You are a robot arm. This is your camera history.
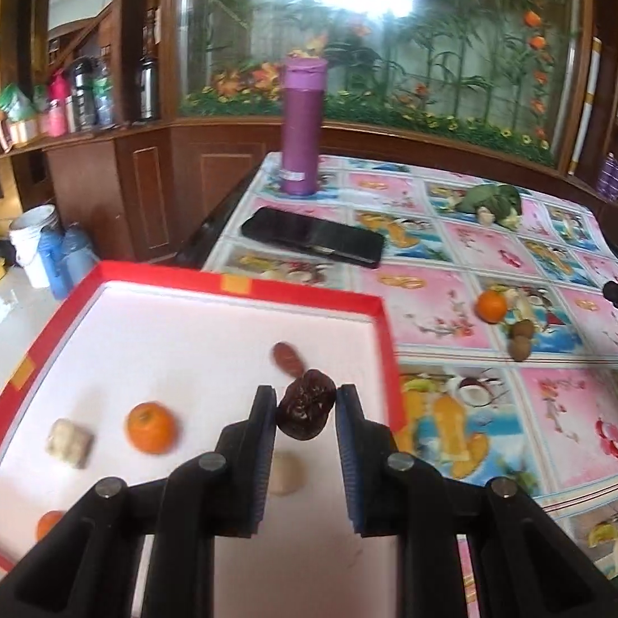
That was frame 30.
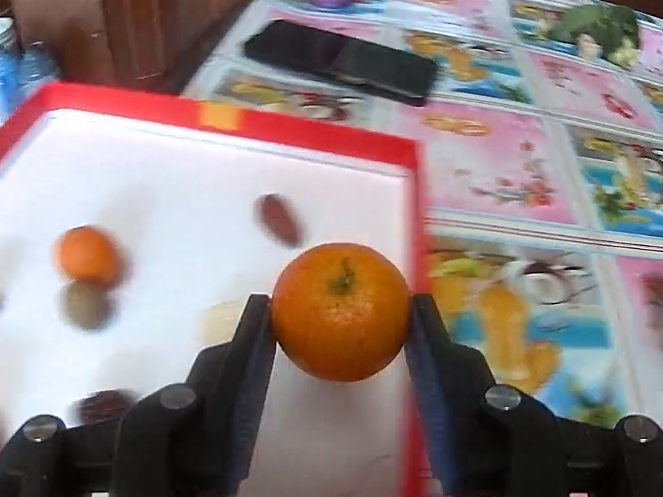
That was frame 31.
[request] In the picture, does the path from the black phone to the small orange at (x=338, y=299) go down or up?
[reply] Down
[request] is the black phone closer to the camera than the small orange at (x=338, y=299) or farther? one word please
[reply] Farther
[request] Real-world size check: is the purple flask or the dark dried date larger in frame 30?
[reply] The purple flask
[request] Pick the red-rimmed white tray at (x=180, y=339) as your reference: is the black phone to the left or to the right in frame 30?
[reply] Right
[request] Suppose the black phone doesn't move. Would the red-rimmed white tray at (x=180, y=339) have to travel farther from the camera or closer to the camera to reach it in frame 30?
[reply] Farther
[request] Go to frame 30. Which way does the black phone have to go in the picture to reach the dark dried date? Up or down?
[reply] Down
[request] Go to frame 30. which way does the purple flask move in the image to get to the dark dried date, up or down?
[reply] Down
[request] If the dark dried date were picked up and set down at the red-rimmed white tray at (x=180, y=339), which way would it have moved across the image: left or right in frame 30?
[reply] Left
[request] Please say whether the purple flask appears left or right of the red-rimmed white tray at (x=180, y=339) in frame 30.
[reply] Right
